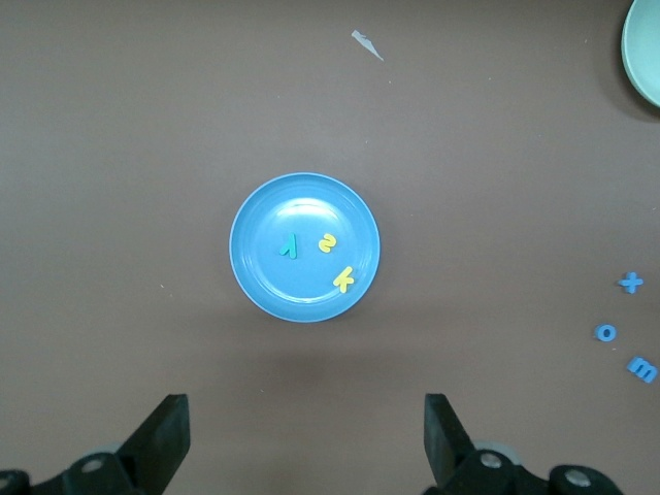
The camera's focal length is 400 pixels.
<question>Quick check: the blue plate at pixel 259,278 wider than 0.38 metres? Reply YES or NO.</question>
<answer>NO.</answer>
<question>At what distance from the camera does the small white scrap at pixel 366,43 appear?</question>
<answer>53.3 centimetres or so.</answer>
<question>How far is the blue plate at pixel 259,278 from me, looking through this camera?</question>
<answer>The camera is 54.3 centimetres from the blue plate at pixel 259,278.</answer>
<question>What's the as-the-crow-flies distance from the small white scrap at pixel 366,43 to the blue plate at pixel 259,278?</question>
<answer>Around 34.8 centimetres.</answer>
